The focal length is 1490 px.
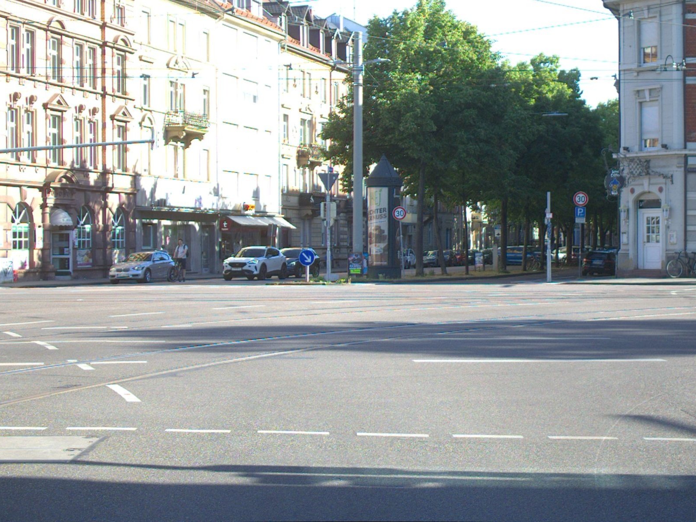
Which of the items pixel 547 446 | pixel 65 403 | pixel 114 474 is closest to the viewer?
pixel 114 474

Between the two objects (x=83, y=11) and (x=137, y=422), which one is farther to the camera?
(x=83, y=11)

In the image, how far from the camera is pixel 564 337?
2073 cm

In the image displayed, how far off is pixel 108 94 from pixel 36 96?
732cm

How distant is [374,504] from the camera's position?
8279 millimetres

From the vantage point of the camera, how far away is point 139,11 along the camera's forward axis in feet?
248

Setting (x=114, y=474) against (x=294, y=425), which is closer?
(x=114, y=474)

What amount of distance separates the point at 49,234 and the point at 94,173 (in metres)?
5.34

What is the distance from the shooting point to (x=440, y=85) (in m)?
67.9

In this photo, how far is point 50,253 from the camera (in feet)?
221

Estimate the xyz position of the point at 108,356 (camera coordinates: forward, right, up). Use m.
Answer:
(17.25, -2.76, -1.10)

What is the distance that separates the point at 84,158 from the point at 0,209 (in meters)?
8.17

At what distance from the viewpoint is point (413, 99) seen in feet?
218

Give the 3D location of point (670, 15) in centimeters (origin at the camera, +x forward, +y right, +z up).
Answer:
(5812, 1258, 955)

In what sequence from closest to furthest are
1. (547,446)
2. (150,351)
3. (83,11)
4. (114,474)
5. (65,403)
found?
(114,474) → (547,446) → (65,403) → (150,351) → (83,11)

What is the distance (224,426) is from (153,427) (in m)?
0.54

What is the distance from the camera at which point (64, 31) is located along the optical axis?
68.3 metres

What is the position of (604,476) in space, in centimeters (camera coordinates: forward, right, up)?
(932, 161, -134)

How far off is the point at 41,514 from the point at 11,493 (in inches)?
20.9

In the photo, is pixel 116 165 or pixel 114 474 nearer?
pixel 114 474

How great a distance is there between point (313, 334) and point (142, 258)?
4623 centimetres

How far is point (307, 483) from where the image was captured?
882 centimetres

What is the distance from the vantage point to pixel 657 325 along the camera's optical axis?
2324cm
